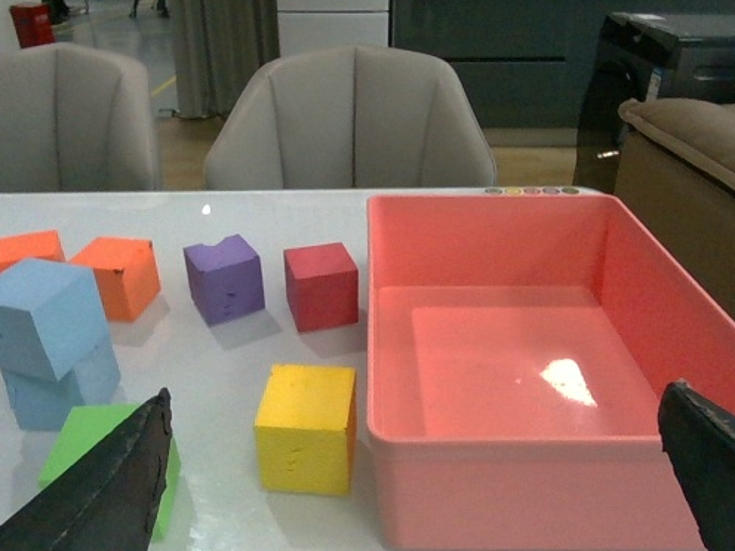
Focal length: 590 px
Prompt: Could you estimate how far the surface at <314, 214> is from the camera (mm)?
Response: 808

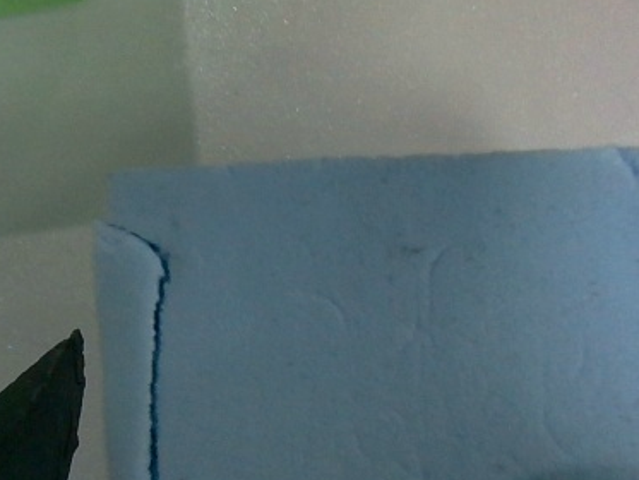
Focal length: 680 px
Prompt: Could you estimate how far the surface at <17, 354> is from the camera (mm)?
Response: 137

